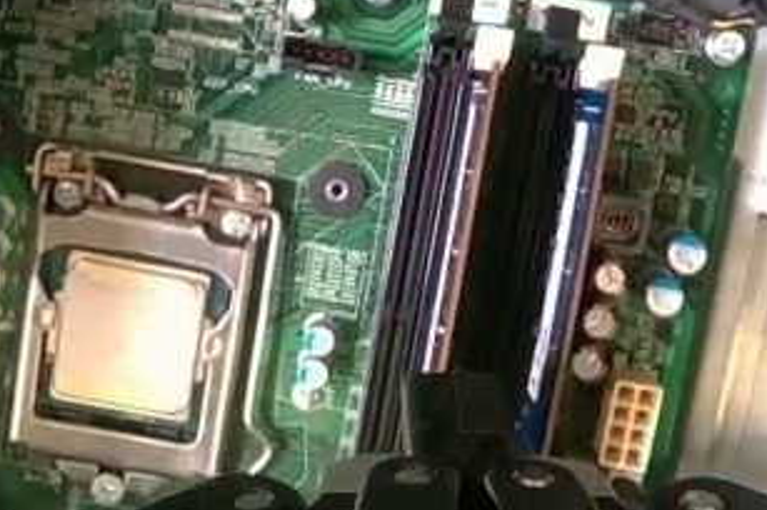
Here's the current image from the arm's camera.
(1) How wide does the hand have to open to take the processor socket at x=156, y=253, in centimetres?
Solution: 5.0 cm
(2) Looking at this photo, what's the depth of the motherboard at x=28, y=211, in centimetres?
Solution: 20.8 cm
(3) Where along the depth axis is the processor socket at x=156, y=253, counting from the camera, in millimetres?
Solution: 206 mm
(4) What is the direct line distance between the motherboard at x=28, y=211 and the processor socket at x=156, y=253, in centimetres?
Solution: 2.9 cm
